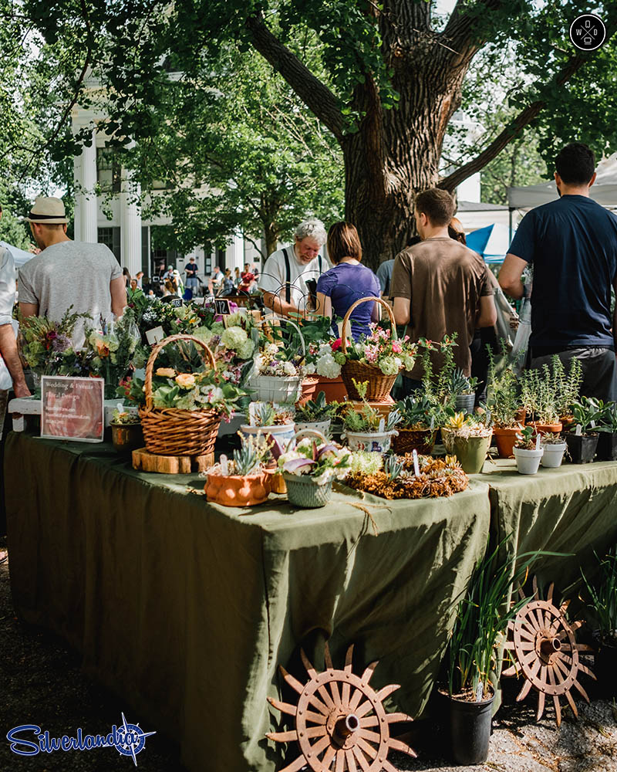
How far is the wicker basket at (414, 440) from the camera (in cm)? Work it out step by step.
Edges: (392, 441), (435, 441)
Real size ≈ 14.9 cm
Size in pixels = 435 - 392 = 43 px
Focal length ≈ 790 px
Distance = focal length · real size / size in pixels = 790 · 14.9 / 43 = 273.7 cm
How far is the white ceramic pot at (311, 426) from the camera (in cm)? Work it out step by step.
Edges: (295, 424), (330, 428)
Real size ≈ 11.7 cm
Size in pixels = √((330 - 295)² + (428 - 424)²) = 35 px
Distance = focal length · real size / size in pixels = 790 · 11.7 / 35 = 264.1 cm
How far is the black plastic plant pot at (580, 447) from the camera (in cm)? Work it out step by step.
Edges: (566, 440), (598, 440)
Real size ≈ 11.5 cm
Size in pixels = 598 - 566 = 32 px
Distance = focal length · real size / size in pixels = 790 · 11.5 / 32 = 283.9 cm
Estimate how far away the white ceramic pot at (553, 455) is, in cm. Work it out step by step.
Edges: (553, 443), (553, 468)
Real size ≈ 8.7 cm
Size in pixels = 468 - 443 = 25 px
Distance = focal length · real size / size in pixels = 790 · 8.7 / 25 = 274.9 cm
